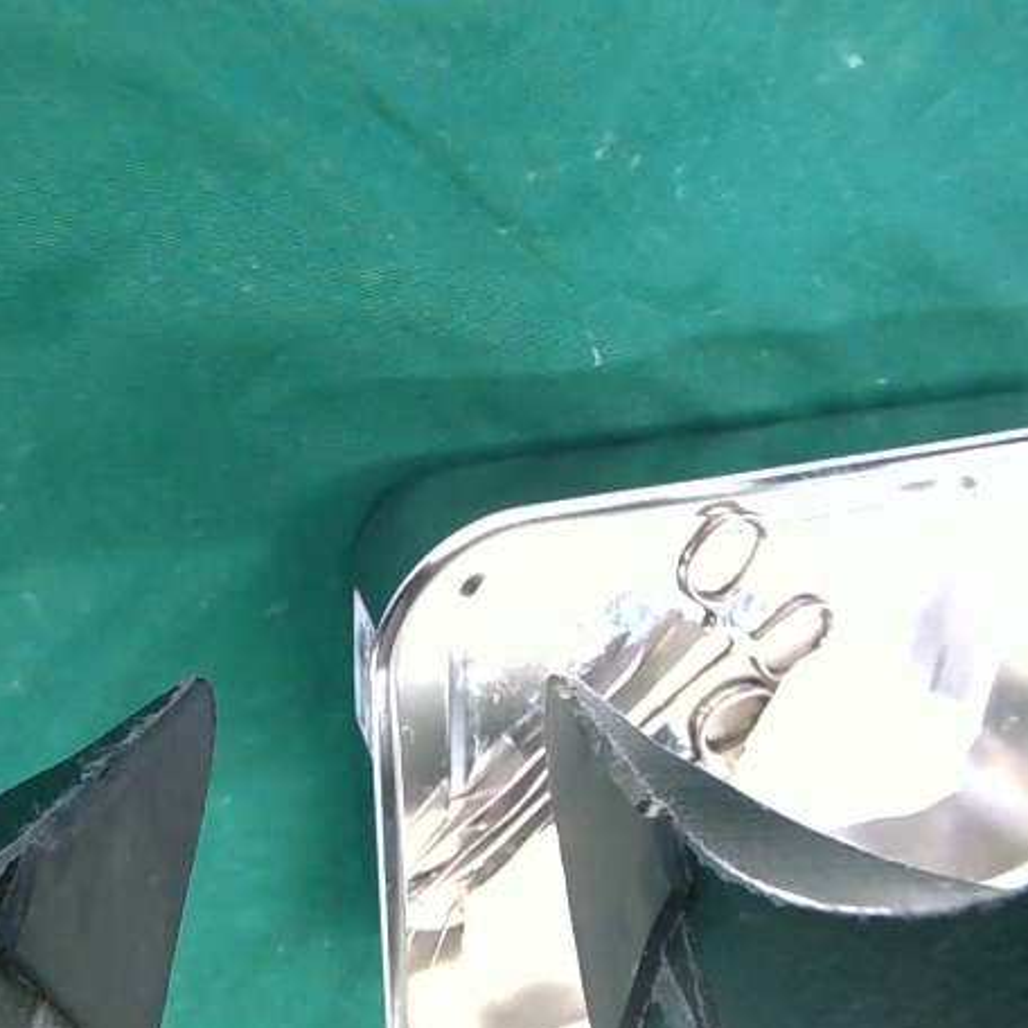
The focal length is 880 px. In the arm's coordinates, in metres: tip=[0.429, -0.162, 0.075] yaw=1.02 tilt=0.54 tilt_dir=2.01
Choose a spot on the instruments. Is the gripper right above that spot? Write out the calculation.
Instruments: at (731, 650)
Spot straight below the gripper: (311, 561)
Gap right in the image ≈ 0.120 m
Gap up in the image ≈ -0.044 m
Image right, in the arm's axes = (cos(yaw), sin(yaw)) = (cos(1.02), sin(1.02)) = (0.523, 0.852)
Image up, in the arm's axes = (-sin(yaw), cos(yaw)) = (-0.852, 0.523)
Move = gap right × image right + gap up × image up = 0.120 × (0.523, 0.852) + (-0.044) × (-0.852, 0.523) = (0.100, 0.079) m
Goal = tip + move = (0.429, -0.162) + (0.100, 0.079) = (0.529, -0.083) m
Length of the move = √(0.100² + 0.079²) = 0.127 m
Lined up (within 0.02 m)? 0.127 ≥ 0.02, so no
